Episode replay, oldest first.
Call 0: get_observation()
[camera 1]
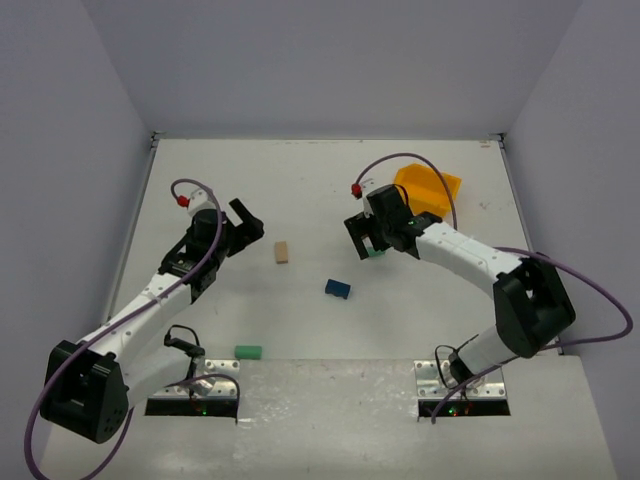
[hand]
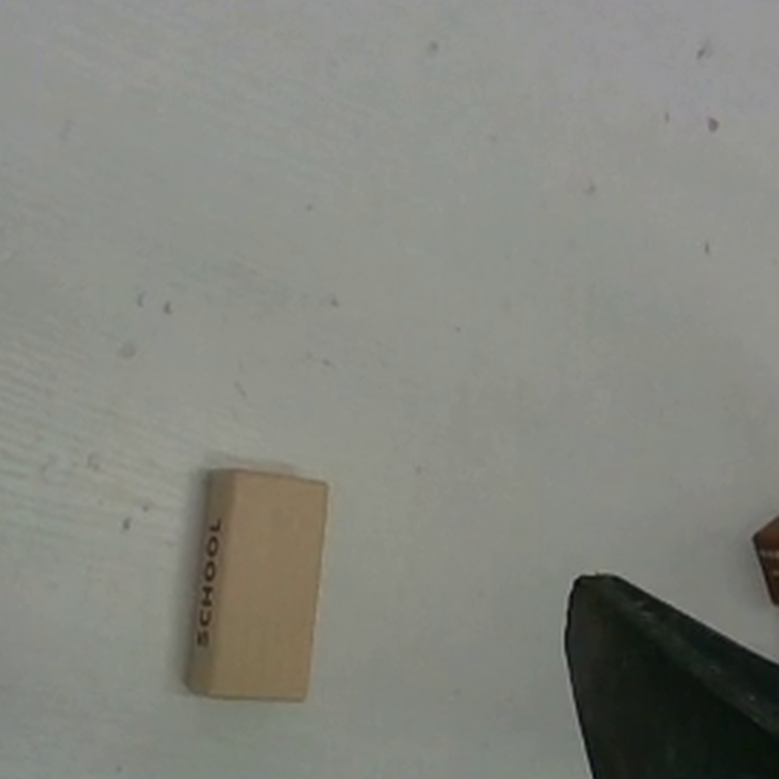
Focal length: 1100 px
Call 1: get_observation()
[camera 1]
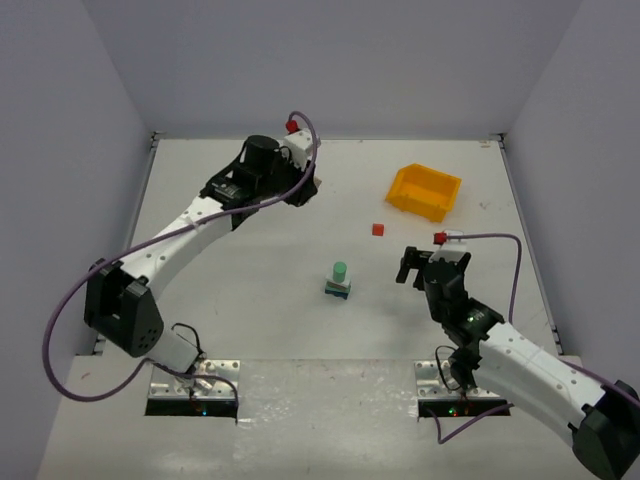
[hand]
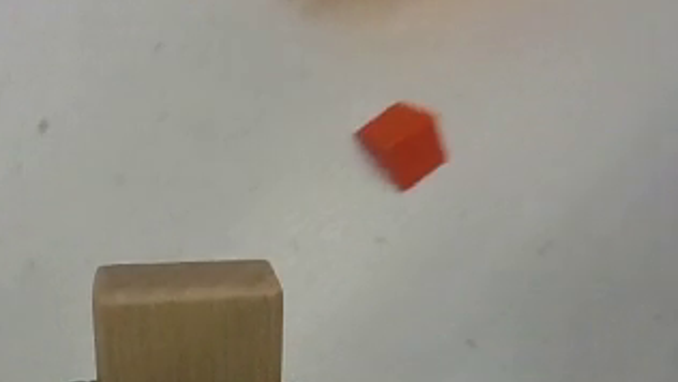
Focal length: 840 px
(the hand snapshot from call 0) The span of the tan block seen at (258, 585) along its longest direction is 5.9 cm.
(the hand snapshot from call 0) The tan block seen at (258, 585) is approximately 3.2 cm in width.
